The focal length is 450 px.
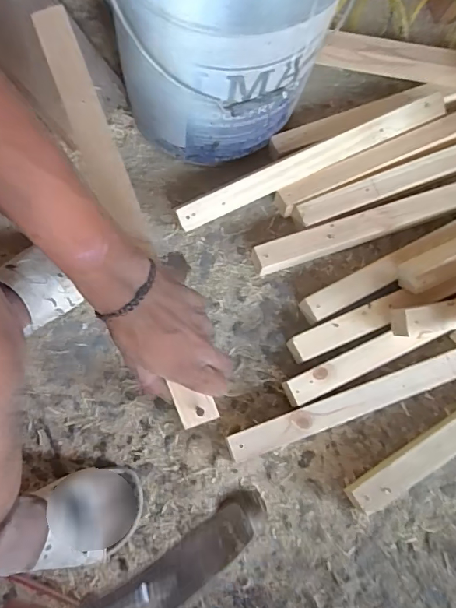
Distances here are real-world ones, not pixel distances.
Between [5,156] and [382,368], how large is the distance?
1.782ft

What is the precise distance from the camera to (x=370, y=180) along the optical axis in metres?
0.709

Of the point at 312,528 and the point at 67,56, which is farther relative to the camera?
the point at 312,528

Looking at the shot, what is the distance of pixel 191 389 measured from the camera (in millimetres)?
396

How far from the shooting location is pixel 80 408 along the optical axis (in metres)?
0.601

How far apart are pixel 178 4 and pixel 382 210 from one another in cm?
39.7

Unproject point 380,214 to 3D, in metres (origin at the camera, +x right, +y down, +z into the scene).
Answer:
(0.222, -0.130, 0.695)

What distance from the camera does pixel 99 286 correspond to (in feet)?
1.072

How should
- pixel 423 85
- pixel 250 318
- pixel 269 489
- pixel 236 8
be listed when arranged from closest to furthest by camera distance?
pixel 236 8 → pixel 269 489 → pixel 250 318 → pixel 423 85

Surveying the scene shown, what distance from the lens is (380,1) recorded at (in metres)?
0.806

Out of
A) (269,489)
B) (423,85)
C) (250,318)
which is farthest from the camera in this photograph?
(423,85)

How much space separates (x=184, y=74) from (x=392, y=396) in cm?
47.9

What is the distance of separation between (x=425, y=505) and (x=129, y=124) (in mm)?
706

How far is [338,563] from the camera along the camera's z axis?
579 mm

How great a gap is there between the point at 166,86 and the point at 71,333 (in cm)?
35.1

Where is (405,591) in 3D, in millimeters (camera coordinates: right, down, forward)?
(220, 361, 576)

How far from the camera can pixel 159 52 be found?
0.526m

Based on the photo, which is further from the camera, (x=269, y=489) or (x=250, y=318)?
(x=250, y=318)

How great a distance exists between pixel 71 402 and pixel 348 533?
0.405 meters

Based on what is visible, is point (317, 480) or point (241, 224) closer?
point (317, 480)

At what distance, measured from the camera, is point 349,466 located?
0.621 metres

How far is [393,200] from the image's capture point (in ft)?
2.316

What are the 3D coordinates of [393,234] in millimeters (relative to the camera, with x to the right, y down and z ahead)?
(249, -104, 720)
